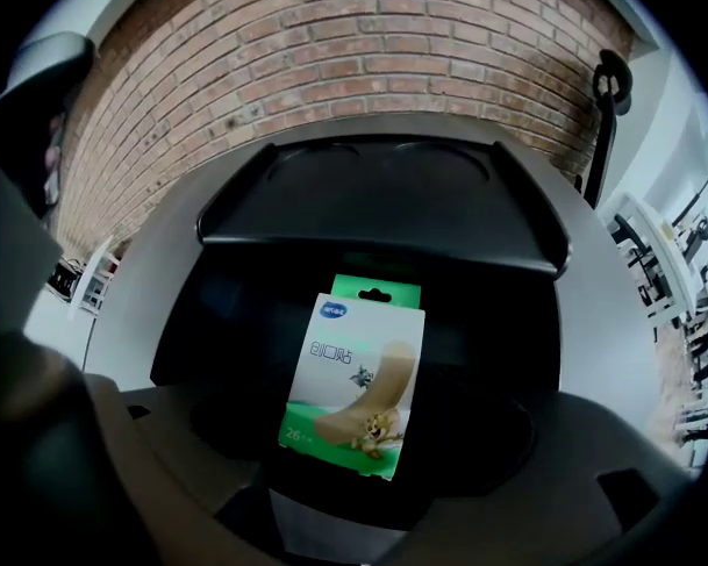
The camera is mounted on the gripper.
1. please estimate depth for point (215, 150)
The camera sees point (215, 150) at a depth of 43.2 cm.
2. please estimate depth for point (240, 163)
The camera sees point (240, 163) at a depth of 35.2 cm.
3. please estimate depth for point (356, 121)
The camera sees point (356, 121) at a depth of 37.4 cm.
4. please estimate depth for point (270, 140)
The camera sees point (270, 140) at a depth of 40.1 cm.
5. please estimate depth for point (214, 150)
The camera sees point (214, 150) at a depth of 43.1 cm.
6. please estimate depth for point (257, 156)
The camera sees point (257, 156) at a depth of 13.5 cm.
